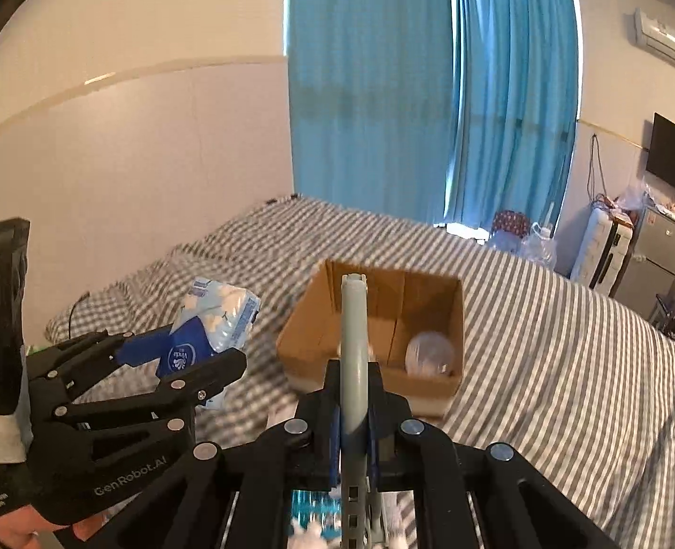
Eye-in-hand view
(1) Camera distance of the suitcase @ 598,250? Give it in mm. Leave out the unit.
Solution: 1192
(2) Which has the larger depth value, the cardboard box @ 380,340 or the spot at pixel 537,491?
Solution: cardboard box @ 380,340
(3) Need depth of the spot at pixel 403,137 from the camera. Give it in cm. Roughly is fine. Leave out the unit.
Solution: 148
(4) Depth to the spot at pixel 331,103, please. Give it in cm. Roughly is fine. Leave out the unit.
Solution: 103
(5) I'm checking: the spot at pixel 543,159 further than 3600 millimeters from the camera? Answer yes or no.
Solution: no
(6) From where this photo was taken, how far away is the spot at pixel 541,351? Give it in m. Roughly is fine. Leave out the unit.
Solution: 0.37
